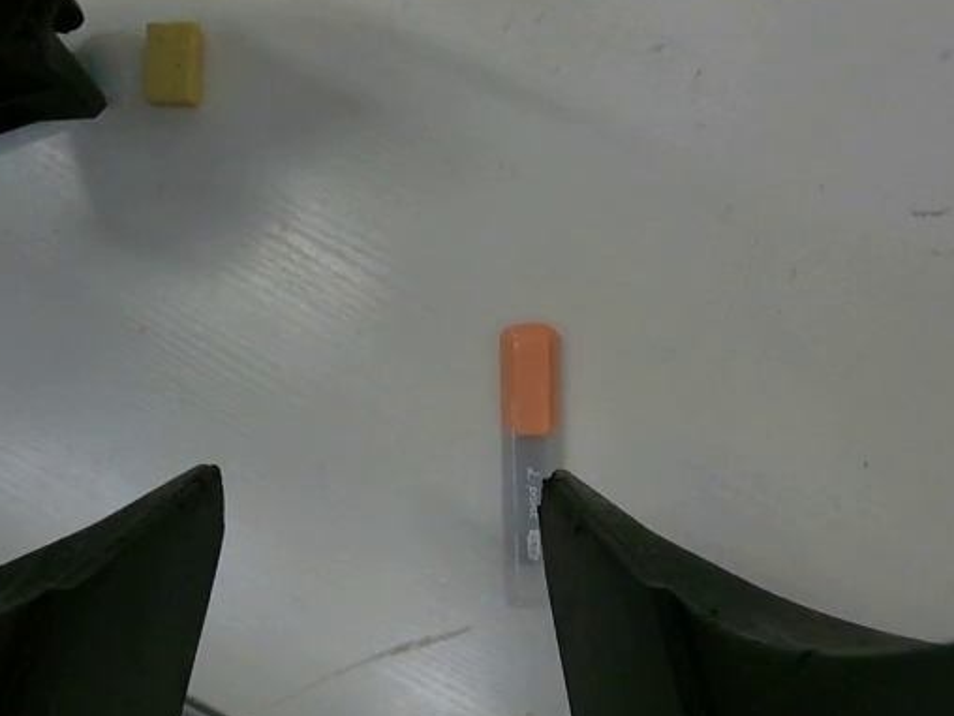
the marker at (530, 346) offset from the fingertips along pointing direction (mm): 125
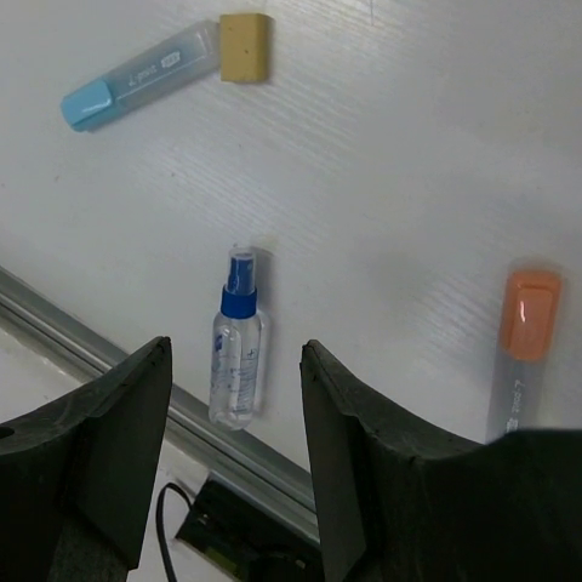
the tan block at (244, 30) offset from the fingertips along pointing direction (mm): 173
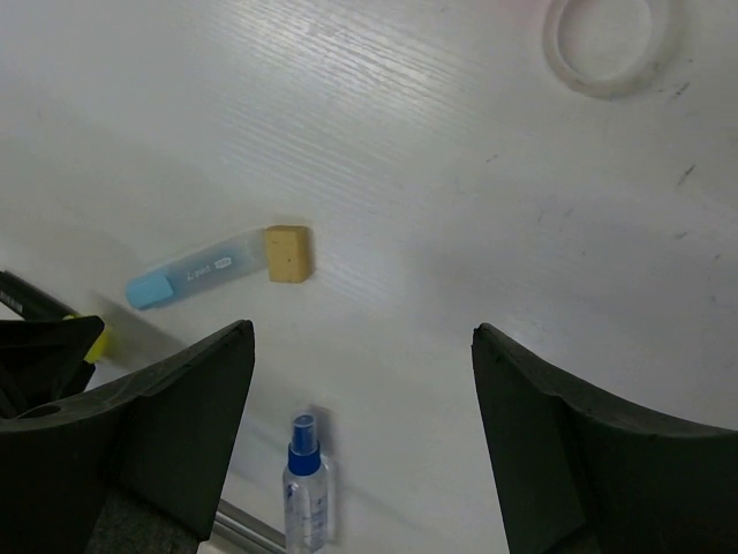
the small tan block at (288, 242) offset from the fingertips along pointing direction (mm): 101
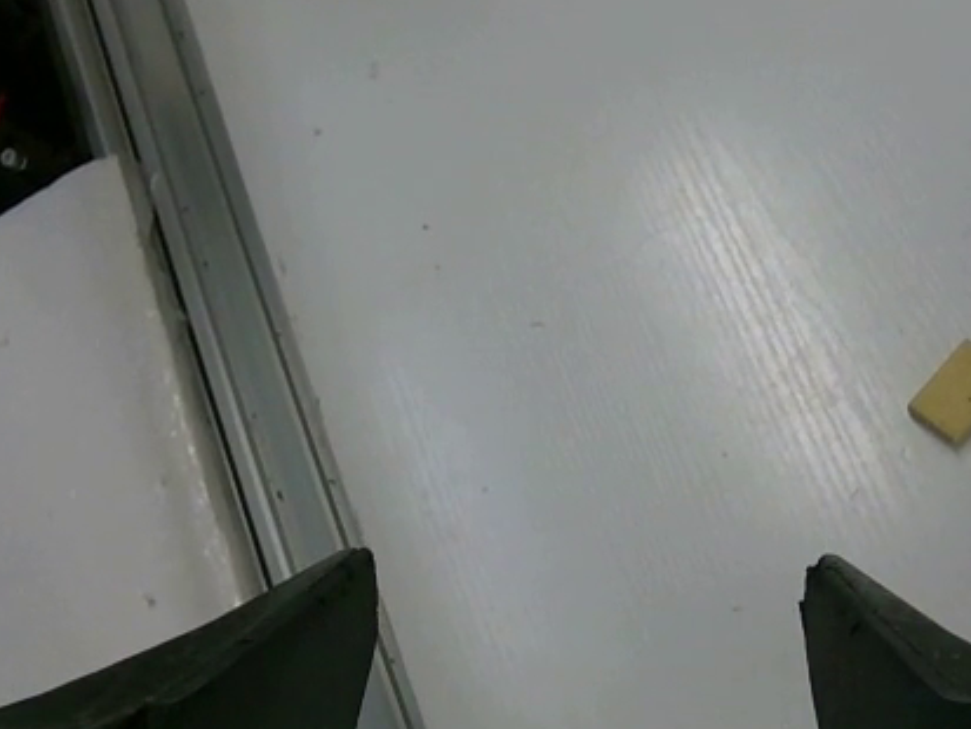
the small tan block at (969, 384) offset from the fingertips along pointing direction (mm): 150
